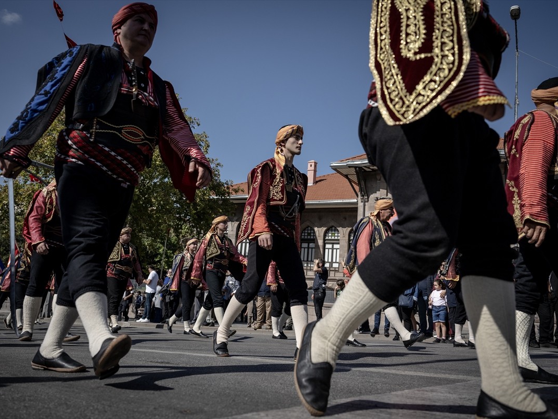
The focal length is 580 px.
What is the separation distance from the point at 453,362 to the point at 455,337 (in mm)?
6041

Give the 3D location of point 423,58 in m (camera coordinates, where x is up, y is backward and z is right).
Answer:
(0.53, -2.01, 0.51)

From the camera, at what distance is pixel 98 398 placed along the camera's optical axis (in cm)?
226

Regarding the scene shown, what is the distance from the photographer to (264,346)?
781cm

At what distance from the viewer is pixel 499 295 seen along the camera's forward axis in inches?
84.2

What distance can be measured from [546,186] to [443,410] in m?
1.90

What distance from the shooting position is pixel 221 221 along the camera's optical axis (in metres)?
11.7

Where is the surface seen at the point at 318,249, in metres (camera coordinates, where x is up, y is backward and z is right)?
(-3.49, -50.91, 3.51)

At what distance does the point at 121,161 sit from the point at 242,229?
2.64 m

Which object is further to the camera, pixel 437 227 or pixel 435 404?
pixel 435 404

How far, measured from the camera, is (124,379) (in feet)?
9.29

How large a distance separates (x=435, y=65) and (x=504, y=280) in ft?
2.77

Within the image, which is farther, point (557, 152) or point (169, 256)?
point (169, 256)

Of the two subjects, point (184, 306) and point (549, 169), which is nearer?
point (549, 169)

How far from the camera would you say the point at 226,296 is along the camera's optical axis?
20.7 m

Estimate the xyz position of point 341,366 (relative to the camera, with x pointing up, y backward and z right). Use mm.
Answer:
(-1151, -4223, 455)

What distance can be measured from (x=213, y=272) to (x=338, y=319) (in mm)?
9094

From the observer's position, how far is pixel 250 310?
23248mm

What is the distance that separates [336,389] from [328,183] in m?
51.1

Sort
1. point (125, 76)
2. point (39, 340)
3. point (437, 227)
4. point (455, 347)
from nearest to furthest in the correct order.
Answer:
point (437, 227), point (125, 76), point (39, 340), point (455, 347)

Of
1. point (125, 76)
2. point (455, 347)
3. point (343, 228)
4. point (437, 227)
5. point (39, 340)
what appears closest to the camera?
point (437, 227)

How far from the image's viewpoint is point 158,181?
110ft

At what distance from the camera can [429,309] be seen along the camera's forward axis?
16.4 metres
